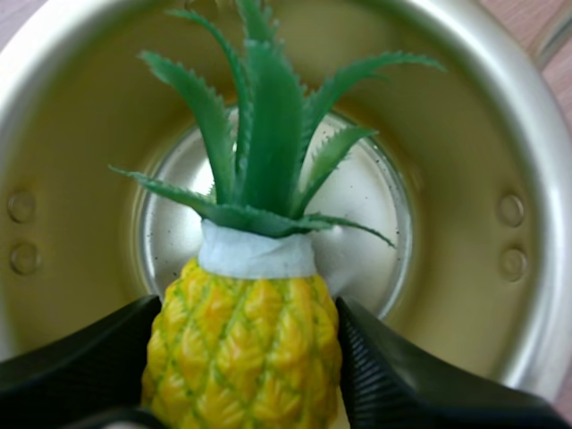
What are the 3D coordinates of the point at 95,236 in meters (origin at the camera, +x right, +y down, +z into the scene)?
(-0.073, 0.007, 0.131)

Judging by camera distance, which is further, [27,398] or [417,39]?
[417,39]

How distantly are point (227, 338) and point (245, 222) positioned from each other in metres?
0.028

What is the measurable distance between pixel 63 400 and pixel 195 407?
2.7 centimetres

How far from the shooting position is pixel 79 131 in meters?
0.109

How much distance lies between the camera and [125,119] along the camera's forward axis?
0.403 feet

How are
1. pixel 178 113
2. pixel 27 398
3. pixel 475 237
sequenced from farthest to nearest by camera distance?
pixel 178 113, pixel 475 237, pixel 27 398

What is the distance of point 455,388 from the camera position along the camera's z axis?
61 mm

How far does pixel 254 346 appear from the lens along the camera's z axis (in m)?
0.077

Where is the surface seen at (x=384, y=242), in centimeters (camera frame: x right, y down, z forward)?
(4.2, 1.1, 15.1)

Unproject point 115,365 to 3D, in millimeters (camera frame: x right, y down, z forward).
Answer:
(-44, 38, 88)

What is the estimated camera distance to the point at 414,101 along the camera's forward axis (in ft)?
0.377

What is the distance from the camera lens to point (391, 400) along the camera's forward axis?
0.225 feet

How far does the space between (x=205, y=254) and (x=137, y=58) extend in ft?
0.215

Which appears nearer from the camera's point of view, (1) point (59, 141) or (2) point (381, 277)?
(1) point (59, 141)

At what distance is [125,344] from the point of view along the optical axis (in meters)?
0.092

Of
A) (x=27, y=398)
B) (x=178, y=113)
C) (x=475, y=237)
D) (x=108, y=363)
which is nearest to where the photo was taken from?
(x=27, y=398)

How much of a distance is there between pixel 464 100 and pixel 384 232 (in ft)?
0.226

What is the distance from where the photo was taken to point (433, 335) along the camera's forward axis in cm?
11.8

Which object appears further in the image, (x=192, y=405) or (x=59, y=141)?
(x=59, y=141)

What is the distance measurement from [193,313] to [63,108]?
2.81 inches

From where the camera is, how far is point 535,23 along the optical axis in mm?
156

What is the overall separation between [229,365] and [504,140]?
0.087 meters
